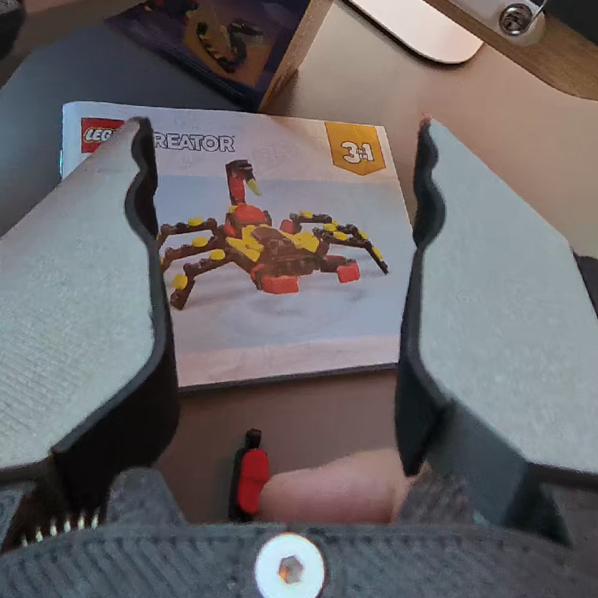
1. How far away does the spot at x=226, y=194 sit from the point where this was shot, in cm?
20.8
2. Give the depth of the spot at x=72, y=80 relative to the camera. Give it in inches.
8.0
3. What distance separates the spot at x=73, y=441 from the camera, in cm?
6.8
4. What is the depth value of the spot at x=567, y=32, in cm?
21.1
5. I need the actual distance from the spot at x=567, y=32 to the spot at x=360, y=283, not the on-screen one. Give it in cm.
12.8
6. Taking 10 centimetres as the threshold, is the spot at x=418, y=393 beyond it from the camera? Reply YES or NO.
NO
